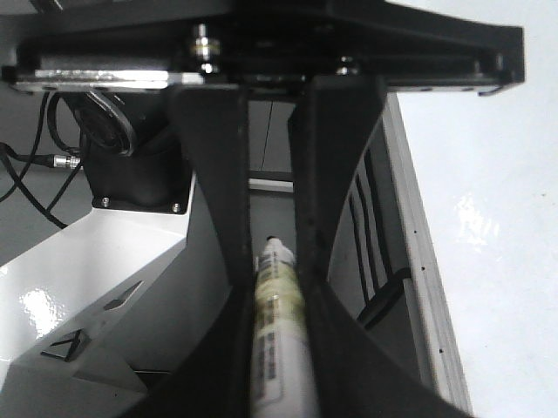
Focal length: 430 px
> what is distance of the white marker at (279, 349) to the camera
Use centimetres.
8.2 centimetres
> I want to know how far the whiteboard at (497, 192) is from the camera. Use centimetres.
33.0 centimetres
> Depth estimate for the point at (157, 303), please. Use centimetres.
120.9 centimetres
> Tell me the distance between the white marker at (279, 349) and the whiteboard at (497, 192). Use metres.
0.300 metres
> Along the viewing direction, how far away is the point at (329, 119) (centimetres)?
11.5 centimetres
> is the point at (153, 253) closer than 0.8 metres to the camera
yes
